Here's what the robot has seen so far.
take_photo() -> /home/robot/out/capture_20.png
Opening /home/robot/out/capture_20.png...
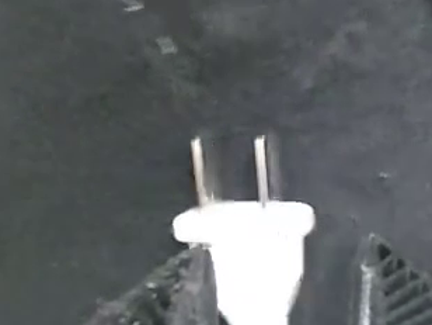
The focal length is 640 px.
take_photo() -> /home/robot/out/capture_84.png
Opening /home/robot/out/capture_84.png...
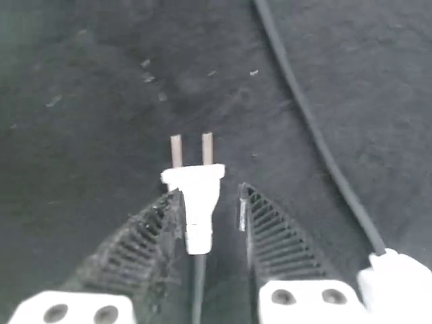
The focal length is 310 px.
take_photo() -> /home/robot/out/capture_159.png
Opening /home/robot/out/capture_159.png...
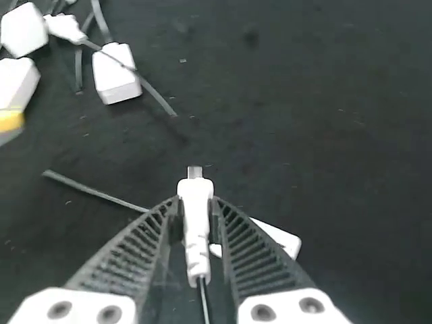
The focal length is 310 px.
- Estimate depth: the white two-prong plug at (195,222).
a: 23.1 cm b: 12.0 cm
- b
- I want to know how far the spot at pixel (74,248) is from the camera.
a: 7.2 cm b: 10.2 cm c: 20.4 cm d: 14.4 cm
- c
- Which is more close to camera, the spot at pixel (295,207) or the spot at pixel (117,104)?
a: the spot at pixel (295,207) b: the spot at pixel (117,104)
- a
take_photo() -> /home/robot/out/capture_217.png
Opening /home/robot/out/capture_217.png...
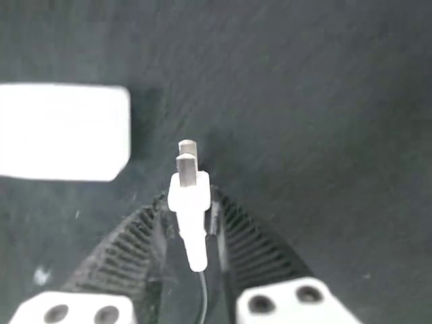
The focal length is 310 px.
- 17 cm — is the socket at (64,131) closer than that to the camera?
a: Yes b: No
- a
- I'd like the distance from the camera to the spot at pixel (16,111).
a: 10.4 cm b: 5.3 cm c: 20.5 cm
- a
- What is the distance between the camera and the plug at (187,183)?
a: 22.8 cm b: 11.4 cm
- b
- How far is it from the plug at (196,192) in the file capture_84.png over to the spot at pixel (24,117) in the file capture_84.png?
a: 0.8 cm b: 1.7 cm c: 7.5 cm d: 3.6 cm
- c
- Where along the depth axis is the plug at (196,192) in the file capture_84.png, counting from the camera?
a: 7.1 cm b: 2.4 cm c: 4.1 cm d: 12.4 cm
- d
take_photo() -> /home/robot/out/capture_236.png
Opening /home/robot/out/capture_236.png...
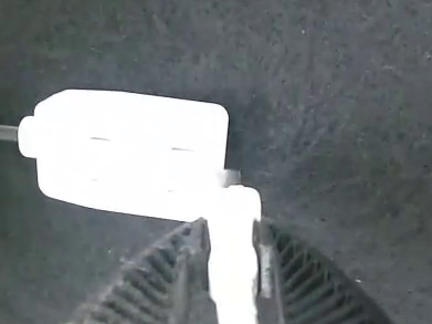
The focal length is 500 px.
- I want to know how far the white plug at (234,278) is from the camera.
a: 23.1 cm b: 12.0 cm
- b
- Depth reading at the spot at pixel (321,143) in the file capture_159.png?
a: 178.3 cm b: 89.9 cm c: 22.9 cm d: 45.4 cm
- c
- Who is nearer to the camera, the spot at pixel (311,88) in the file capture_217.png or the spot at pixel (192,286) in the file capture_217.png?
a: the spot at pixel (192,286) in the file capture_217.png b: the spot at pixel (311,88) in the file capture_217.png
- b
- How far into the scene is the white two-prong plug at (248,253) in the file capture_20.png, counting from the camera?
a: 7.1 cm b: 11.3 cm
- b
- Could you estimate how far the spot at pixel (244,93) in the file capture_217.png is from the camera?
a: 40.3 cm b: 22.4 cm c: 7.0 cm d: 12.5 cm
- d
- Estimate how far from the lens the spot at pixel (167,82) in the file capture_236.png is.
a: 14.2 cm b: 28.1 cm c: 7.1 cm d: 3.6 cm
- a
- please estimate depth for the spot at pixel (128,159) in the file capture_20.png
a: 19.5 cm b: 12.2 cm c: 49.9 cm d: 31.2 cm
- b
